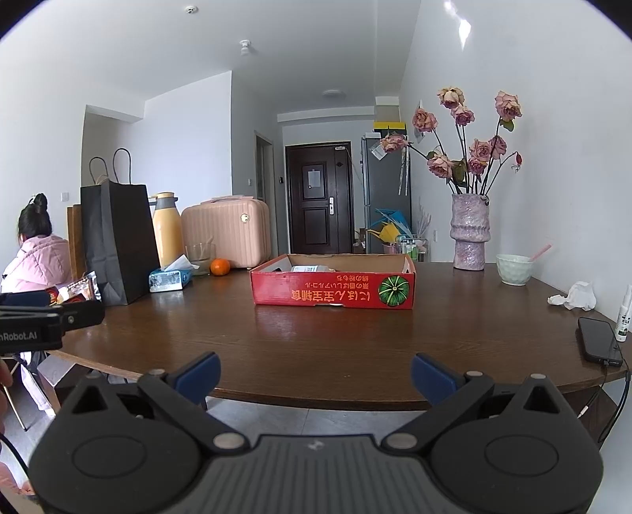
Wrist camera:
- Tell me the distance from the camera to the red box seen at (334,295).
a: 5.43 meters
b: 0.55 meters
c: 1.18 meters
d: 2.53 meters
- b: 0.55 meters
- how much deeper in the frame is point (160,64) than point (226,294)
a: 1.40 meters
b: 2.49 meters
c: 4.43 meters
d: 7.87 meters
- a: 1.40 meters
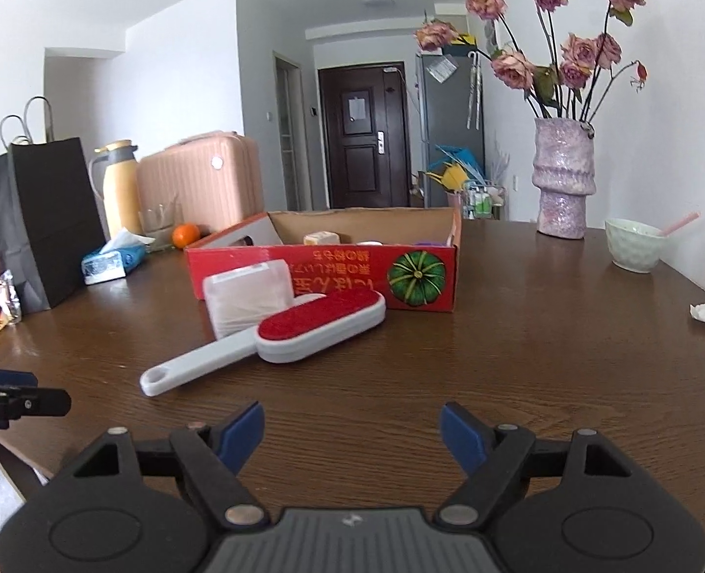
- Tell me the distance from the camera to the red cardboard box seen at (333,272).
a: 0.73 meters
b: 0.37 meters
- b: 0.37 meters
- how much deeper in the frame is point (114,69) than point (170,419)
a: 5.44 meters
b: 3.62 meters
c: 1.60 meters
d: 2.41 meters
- d: 2.41 meters
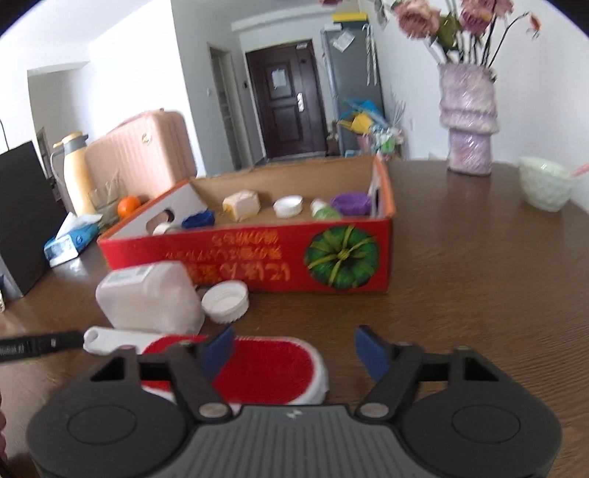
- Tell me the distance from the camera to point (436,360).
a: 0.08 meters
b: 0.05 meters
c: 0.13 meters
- a: 0.08 meters
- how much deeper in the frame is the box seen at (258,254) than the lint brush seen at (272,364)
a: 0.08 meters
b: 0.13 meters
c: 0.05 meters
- a: 0.08 meters
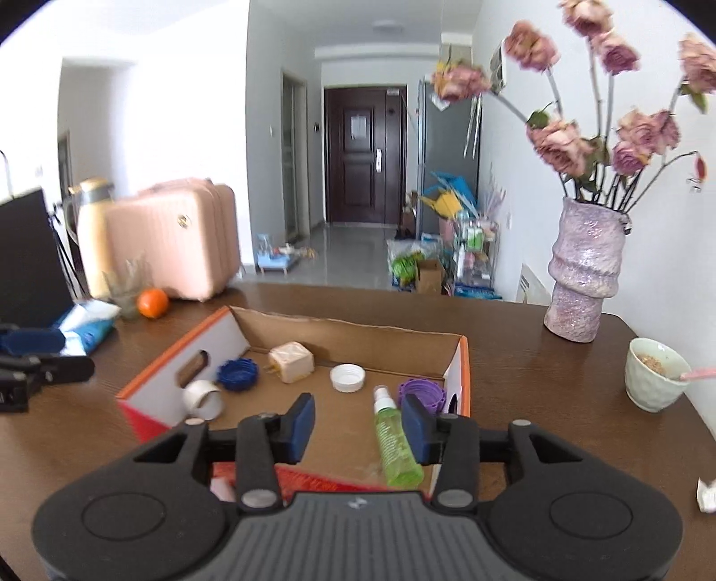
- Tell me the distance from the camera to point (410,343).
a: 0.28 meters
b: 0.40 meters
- b: 0.40 meters
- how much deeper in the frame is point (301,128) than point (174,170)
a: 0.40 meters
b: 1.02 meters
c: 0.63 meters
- b: 1.02 meters
